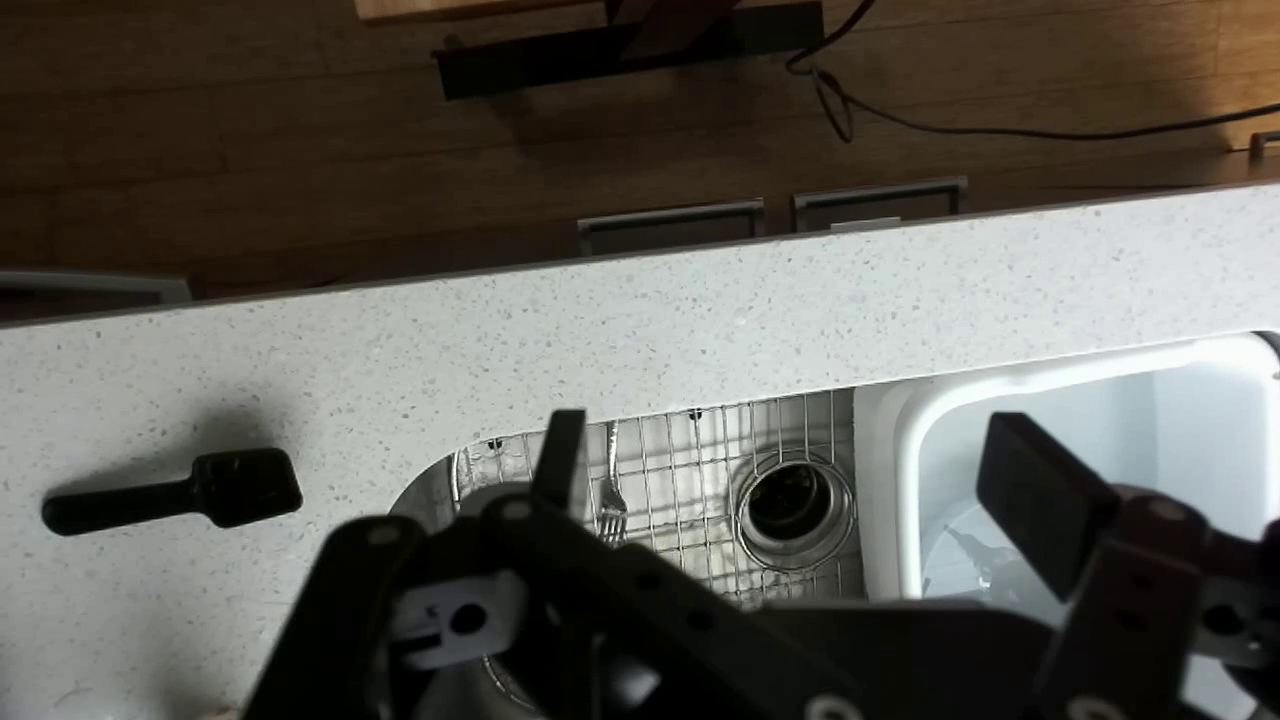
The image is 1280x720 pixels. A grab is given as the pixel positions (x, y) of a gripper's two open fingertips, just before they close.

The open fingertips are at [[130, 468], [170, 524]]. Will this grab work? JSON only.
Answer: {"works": true}

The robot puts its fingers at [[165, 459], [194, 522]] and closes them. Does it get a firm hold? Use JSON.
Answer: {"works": true}

